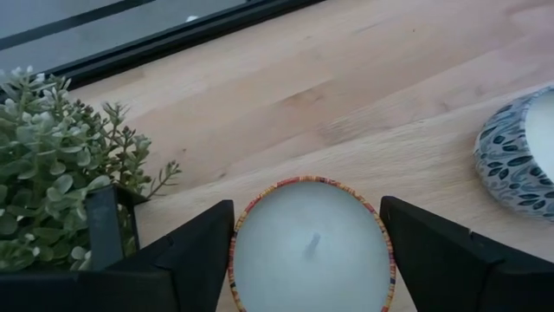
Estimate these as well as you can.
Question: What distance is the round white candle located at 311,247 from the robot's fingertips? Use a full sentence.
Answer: The round white candle located at 311,247 lies roughly 0.016m from the fingertips.

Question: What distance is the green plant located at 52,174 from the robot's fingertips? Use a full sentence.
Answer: The green plant located at 52,174 lies roughly 0.106m from the fingertips.

